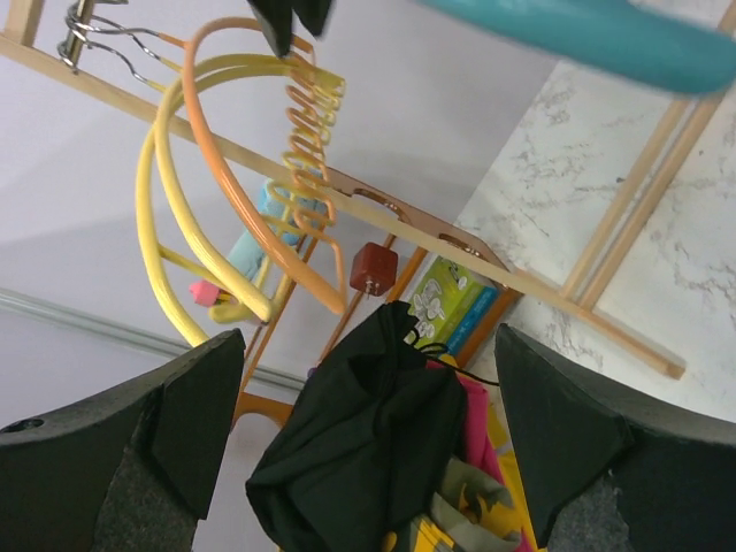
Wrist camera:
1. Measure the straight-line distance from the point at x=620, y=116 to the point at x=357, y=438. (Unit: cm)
53.9
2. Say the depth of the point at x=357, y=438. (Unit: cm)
42.4
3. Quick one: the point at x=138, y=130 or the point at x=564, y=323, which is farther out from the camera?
point at x=138, y=130
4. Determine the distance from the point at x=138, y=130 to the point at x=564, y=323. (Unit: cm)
74.4
